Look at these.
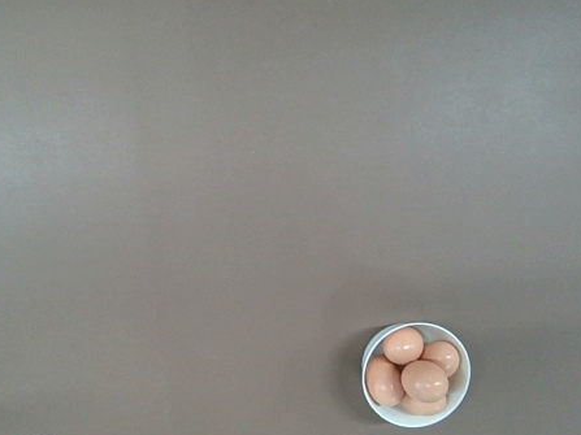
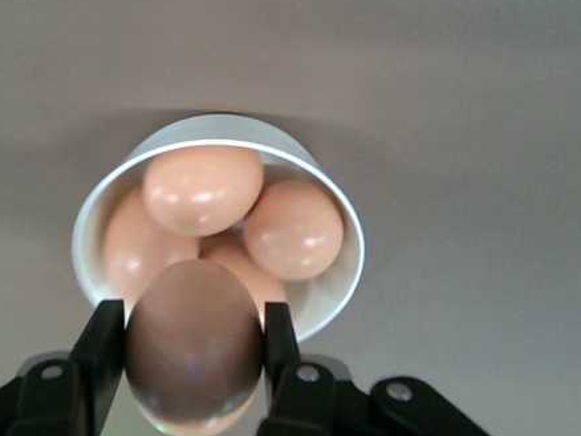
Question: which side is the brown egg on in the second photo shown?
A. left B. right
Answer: A

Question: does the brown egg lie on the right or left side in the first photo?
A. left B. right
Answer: B

